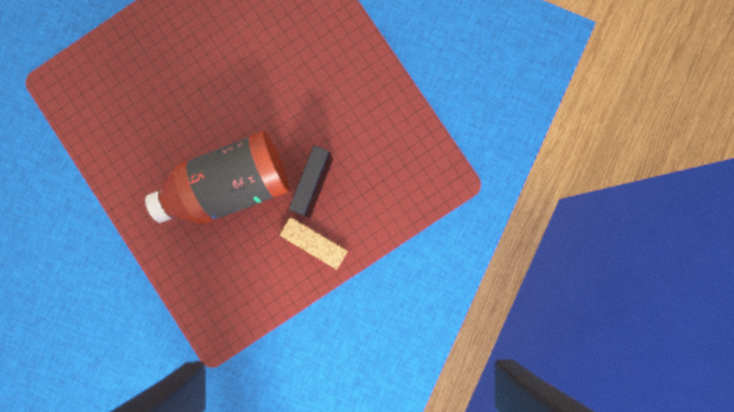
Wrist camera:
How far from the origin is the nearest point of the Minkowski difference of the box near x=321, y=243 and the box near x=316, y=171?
0.6 cm
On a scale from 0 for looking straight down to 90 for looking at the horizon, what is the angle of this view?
5 degrees
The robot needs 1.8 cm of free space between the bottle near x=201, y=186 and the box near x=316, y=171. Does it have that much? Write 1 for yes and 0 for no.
0
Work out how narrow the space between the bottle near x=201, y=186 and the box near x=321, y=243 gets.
2.6 cm
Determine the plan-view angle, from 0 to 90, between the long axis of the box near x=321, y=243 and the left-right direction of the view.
31 degrees
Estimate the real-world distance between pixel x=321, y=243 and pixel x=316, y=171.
7.7 cm
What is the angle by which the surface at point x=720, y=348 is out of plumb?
0 degrees
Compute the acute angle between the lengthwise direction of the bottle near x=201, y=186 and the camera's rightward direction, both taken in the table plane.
21 degrees
